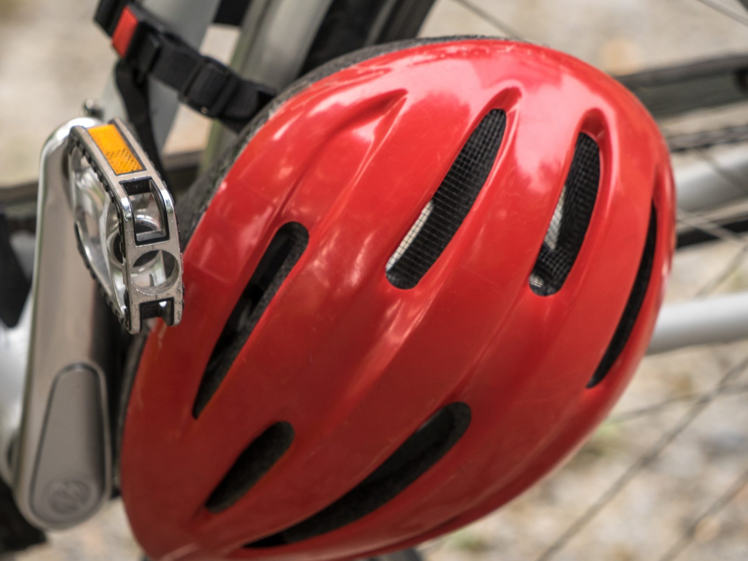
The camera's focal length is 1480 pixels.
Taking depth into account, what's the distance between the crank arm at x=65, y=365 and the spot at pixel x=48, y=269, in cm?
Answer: 4.8 cm
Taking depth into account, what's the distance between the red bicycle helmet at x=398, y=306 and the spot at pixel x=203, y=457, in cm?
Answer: 11.0 cm
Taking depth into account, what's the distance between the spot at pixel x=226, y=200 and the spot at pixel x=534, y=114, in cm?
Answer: 13.0 cm
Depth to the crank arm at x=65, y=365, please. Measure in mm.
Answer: 664 mm
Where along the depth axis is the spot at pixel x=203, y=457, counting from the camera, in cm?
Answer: 63.1 cm
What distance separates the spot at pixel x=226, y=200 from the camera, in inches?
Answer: 23.6 in
